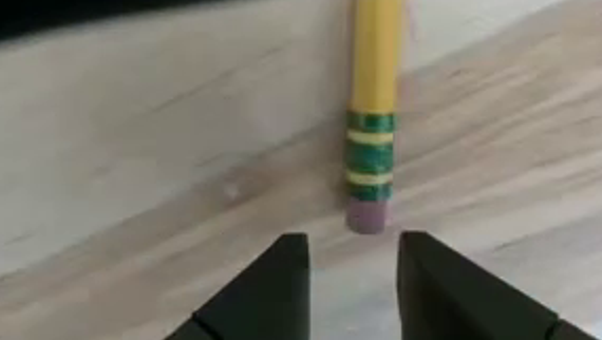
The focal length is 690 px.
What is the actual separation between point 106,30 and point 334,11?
0.035 meters

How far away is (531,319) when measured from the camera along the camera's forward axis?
7.5 centimetres

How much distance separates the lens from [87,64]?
0.104 metres

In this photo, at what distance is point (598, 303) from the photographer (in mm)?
137

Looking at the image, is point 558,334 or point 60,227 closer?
point 558,334

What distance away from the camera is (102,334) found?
0.395 ft

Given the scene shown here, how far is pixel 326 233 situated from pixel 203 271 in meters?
0.022

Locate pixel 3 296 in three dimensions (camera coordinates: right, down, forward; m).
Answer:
(-0.050, 0.021, 0.115)

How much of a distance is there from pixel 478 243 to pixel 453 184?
1.4 centimetres

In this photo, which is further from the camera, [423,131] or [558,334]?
[423,131]

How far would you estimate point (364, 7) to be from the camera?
0.346 feet

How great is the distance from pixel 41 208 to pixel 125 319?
0.025m

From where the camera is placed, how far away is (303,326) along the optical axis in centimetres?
8.6

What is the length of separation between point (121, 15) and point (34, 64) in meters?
0.015

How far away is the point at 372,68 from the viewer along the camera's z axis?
0.107m

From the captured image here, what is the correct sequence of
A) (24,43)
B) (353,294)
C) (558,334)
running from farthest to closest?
(353,294) > (24,43) > (558,334)

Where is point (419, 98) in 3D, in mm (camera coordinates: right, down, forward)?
(20, -12, 115)

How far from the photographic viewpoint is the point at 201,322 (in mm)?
74

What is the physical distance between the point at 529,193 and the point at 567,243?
14 millimetres

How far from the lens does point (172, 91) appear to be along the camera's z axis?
0.353 feet

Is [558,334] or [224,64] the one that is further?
[224,64]

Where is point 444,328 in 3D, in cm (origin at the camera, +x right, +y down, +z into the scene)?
(1.7, 1.9, 8.1)

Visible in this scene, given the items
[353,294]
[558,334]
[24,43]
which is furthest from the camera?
[353,294]
